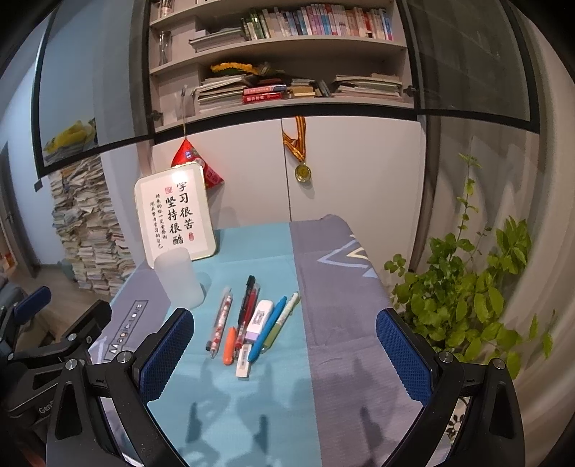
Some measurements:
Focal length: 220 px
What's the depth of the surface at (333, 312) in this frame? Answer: 339 mm
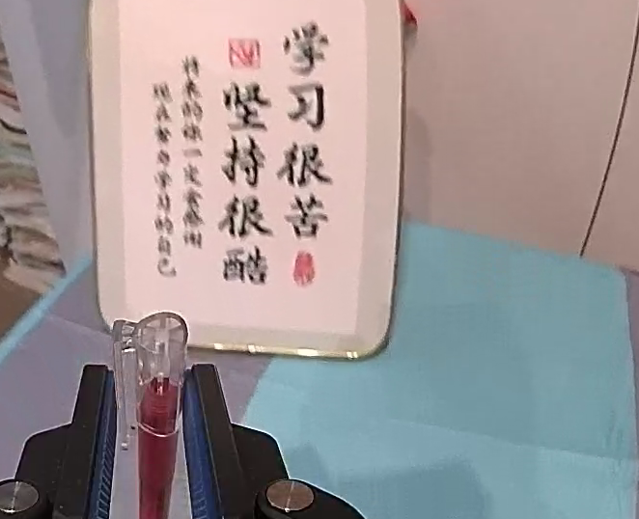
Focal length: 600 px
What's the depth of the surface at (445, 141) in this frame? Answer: 640 mm
